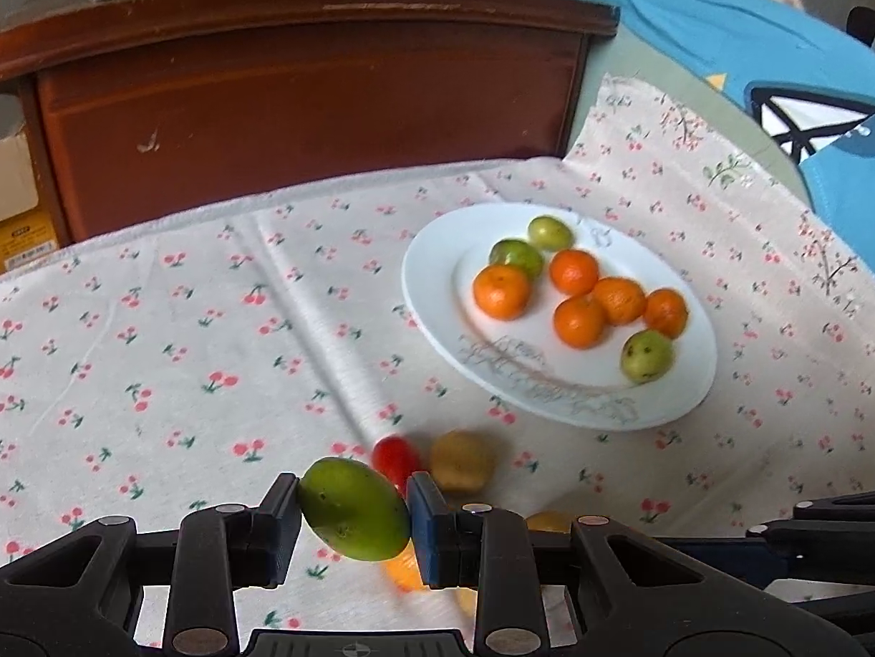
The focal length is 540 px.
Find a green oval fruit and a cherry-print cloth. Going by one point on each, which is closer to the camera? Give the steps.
Green oval fruit: at (351, 506), depth ≈ 13.9 cm
Cherry-print cloth: at (152, 370), depth ≈ 26.4 cm
Comparison: 13.9 < 26.4
Closer: green oval fruit
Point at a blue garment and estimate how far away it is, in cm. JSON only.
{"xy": [717, 28], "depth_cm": 28.9}
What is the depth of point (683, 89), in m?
0.344
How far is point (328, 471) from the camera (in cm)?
14.5
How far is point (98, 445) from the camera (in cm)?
22.9
